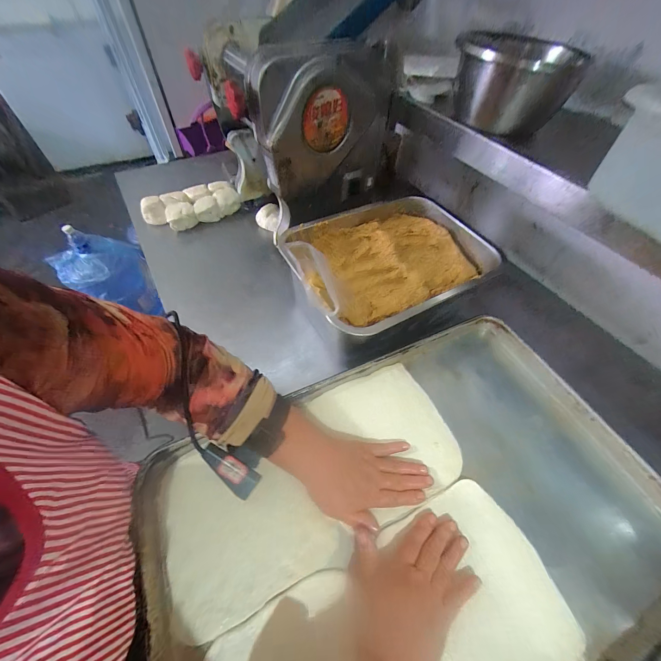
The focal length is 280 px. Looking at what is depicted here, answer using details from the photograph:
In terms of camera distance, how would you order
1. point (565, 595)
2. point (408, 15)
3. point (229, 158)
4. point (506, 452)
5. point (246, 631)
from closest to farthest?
point (246, 631) < point (565, 595) < point (506, 452) < point (408, 15) < point (229, 158)

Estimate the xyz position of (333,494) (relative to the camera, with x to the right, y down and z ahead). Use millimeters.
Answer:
(3, 190, 327)

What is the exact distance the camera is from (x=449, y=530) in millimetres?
335

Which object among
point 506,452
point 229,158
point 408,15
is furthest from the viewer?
point 229,158

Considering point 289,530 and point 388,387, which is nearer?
point 289,530

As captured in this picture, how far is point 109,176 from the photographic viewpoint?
187.5cm

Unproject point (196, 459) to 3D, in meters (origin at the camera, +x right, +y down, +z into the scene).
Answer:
(-0.174, 0.168, 0.369)

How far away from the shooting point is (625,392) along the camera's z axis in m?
0.549

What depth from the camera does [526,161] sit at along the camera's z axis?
1.302 feet

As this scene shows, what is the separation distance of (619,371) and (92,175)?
2.800 meters

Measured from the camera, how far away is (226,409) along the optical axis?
29.1cm

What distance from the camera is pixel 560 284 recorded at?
67.4 cm

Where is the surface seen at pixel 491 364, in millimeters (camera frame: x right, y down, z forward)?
(271, 58, 475)

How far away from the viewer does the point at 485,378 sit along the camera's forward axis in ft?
1.518

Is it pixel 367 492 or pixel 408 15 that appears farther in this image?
pixel 408 15

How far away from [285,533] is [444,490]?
8.07 inches

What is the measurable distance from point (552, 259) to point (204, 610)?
887mm

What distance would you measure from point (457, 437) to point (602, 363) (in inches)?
16.31

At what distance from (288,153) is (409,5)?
46.6cm

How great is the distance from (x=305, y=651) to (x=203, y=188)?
88.2 cm

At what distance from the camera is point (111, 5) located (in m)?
1.011

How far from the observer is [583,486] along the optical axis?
1.213 ft

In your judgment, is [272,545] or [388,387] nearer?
[272,545]
